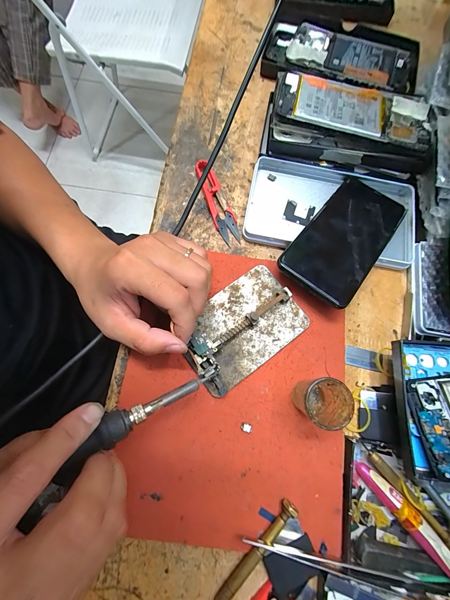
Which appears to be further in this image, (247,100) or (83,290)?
(247,100)

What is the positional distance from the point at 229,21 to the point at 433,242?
0.398m

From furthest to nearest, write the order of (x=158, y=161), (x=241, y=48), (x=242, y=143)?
(x=158, y=161), (x=241, y=48), (x=242, y=143)

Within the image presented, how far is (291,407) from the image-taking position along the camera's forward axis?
23.2 cm

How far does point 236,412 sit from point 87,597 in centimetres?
17.6

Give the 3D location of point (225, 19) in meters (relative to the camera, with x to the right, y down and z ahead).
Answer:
(0.001, -0.391, 0.352)

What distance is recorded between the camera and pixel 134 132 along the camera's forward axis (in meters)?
1.107

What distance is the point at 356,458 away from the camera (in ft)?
0.737

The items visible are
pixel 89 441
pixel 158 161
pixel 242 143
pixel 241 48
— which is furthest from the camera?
pixel 158 161

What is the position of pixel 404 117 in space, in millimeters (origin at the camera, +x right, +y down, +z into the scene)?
(186, -189, 261)

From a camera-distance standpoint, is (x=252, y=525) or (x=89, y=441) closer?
(x=89, y=441)

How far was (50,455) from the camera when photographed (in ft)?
0.442

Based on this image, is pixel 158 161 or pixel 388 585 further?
pixel 158 161

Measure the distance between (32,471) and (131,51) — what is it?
0.990 m

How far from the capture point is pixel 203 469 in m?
0.216

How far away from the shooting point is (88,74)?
1.075m

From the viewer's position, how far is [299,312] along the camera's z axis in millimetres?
250

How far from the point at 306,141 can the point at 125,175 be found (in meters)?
1.028

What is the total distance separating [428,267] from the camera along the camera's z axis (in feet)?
0.838

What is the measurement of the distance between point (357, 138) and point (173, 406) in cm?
32.2

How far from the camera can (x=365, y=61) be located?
314mm

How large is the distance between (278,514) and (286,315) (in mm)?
168

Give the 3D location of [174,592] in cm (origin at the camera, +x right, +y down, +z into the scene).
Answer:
(-4.0, 23.0, 19.9)
